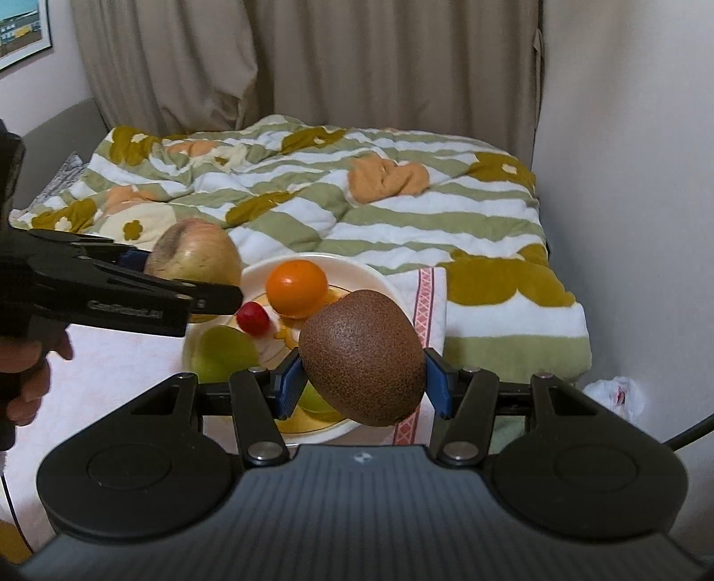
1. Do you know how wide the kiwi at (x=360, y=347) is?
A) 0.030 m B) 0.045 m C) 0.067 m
B
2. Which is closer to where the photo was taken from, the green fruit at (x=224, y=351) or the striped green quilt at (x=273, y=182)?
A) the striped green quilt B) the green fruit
B
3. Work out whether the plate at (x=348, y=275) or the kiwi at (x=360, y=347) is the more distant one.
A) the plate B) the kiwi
A
